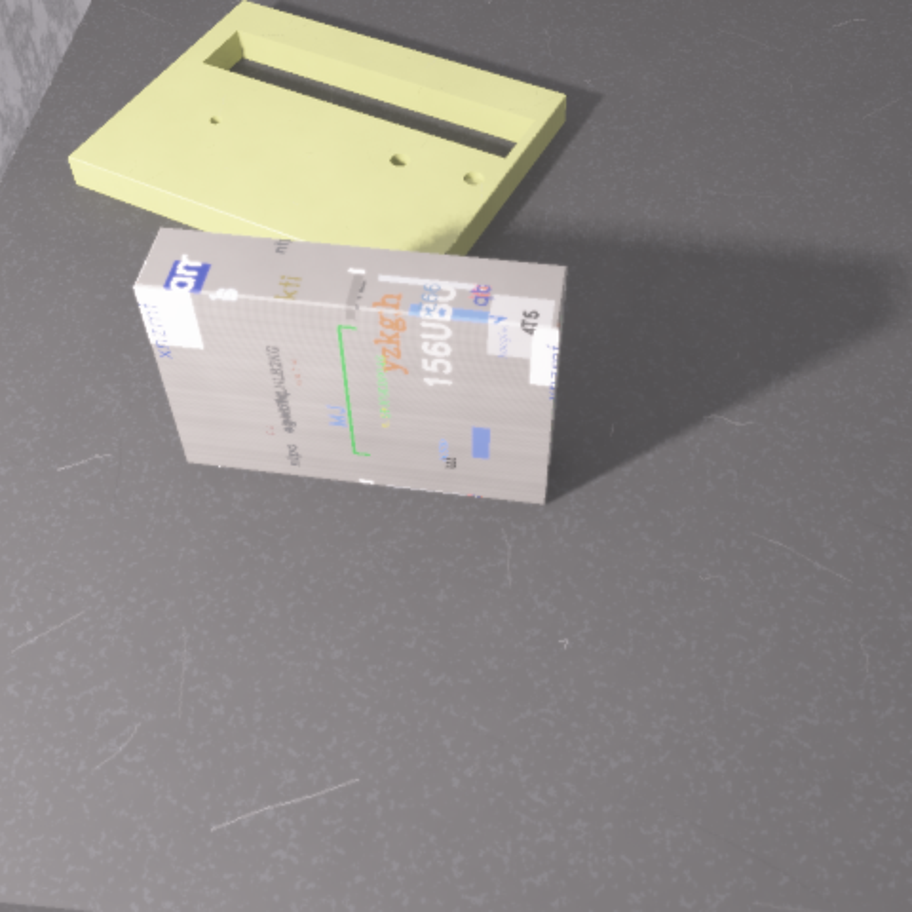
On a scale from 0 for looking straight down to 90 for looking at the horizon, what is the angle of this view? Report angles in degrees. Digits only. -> 38
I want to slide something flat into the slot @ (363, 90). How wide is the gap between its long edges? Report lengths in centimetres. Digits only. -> 3
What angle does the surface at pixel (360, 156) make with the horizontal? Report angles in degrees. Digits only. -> 0
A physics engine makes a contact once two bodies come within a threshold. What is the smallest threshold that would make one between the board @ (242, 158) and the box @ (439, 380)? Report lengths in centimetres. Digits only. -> 7
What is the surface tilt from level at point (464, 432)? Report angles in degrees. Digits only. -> 90
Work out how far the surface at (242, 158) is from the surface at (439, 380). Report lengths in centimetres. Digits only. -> 22
